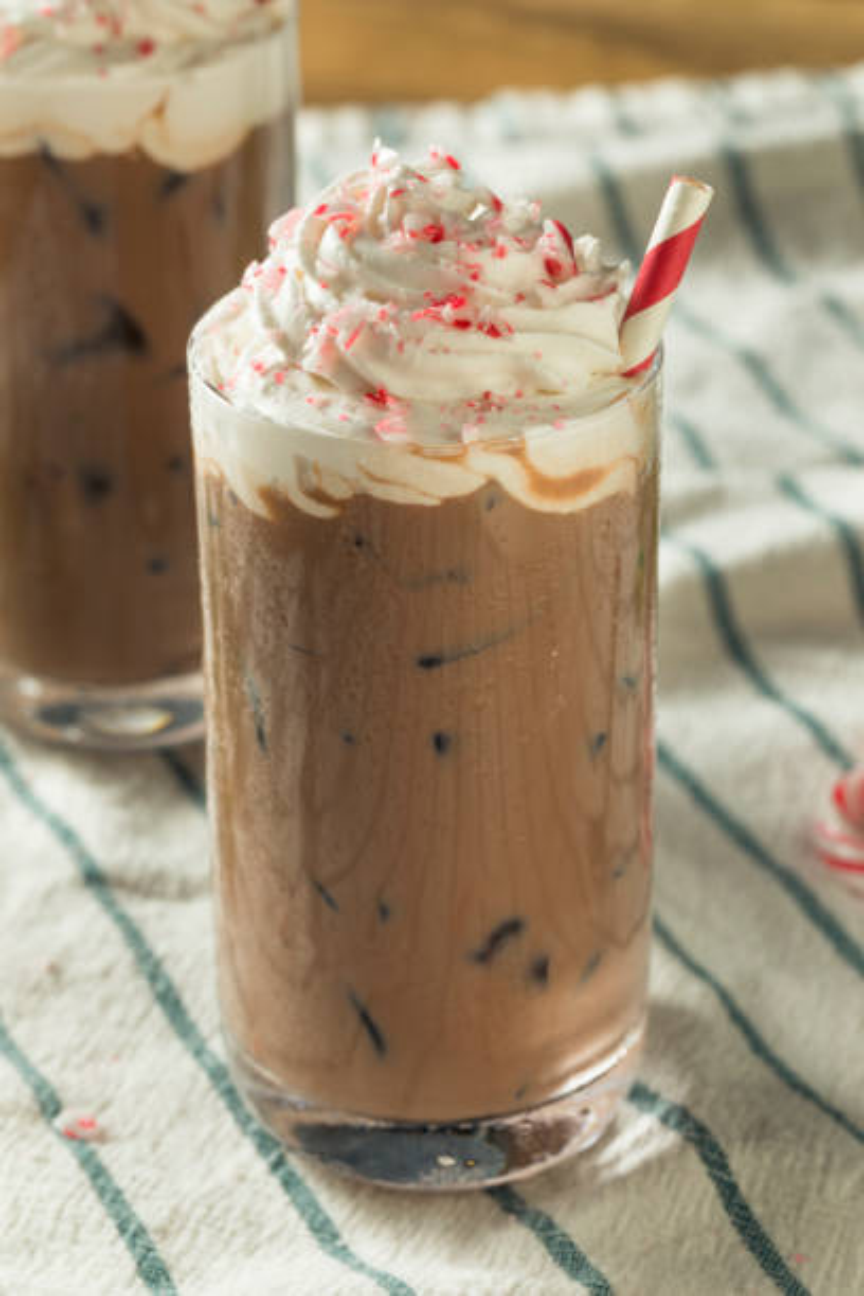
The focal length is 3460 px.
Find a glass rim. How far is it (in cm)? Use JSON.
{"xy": [428, 447], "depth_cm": 52.4}
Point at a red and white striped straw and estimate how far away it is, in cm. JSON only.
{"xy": [661, 270], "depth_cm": 53.9}
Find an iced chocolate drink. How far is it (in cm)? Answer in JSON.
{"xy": [428, 678], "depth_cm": 54.4}
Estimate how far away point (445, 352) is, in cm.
52.7
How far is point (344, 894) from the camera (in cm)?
56.7
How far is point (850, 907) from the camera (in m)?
0.66
